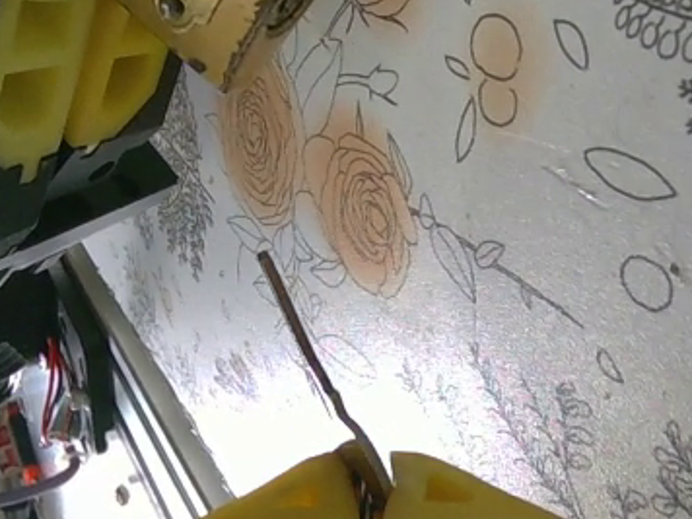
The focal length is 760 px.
Quick one: depth of the point at (378, 51)? No need to be exact.
About 11 cm.

Are the camera and the point at (681, 286) more than 10 cm apart? Return a boolean.
False

distance camera the point at (183, 403)
No need to be exact.
About 25 cm.

How far back from the lens is the point at (205, 236)? No need to be exact.
About 20 cm.

Estimate how far from the lens the point at (601, 442) is. No need to be exact.
About 9 cm.

How far is the point at (195, 348) away from the point at (205, 236)? No need to be exact.
About 4 cm.

Pick the farther one: the point at (195, 348) or the point at (179, 444).
The point at (179, 444).

